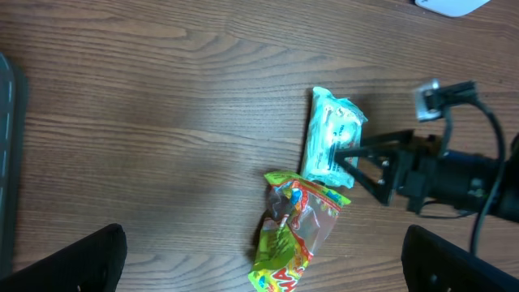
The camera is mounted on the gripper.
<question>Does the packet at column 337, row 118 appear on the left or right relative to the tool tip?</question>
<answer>Right</answer>
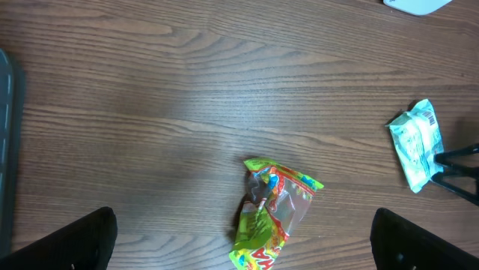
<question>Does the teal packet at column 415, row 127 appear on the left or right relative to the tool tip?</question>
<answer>Right</answer>
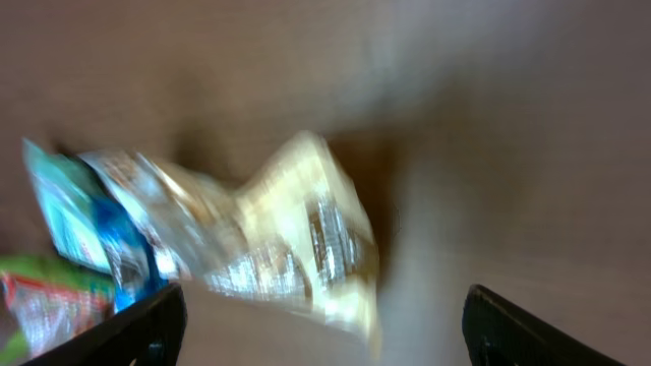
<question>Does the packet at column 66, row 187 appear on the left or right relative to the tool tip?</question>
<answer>Left</answer>
